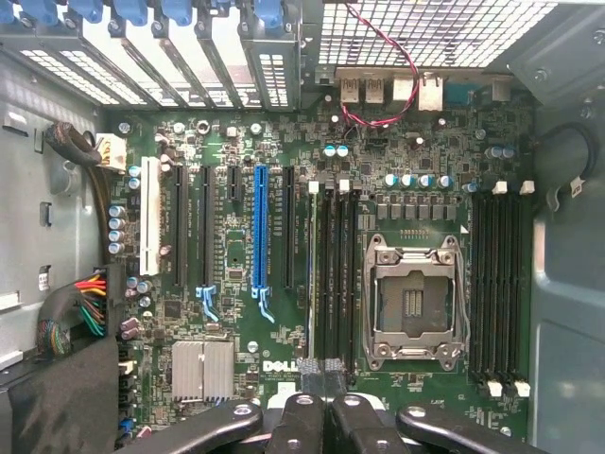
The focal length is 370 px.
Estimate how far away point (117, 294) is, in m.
0.267
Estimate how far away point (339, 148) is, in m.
0.274
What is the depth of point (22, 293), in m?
0.204
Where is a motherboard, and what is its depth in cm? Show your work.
Position in the image: (286, 238)
Edges: (113, 258), (530, 265)
Apparent size = √((530 - 113)² + (265 - 258)²) = 417 px
Physical size ≈ 31.7 cm
Distance = focal length · physical size / apparent size = 370 · 31.7 / 417 = 28.1 cm
